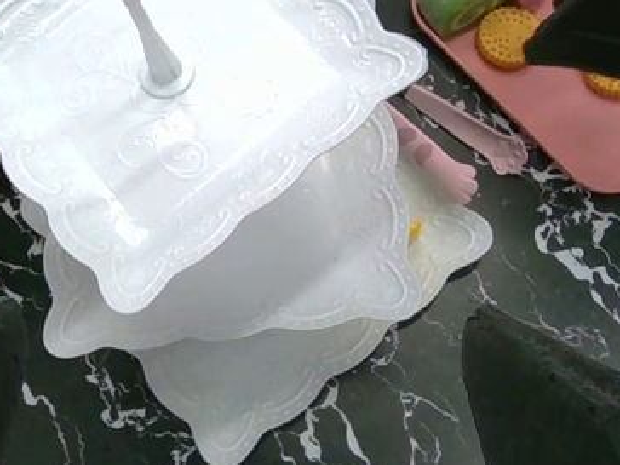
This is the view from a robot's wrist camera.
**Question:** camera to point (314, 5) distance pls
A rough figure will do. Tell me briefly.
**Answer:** Around 28 cm.

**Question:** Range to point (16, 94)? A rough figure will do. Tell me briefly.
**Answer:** Roughly 28 cm.

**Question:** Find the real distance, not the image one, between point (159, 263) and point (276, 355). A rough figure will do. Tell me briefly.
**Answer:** Just about 26 cm.

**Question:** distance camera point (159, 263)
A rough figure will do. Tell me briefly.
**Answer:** I'd say 26 cm.

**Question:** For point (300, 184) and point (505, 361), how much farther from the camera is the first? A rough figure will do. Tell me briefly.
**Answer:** My estimate is 27 cm.

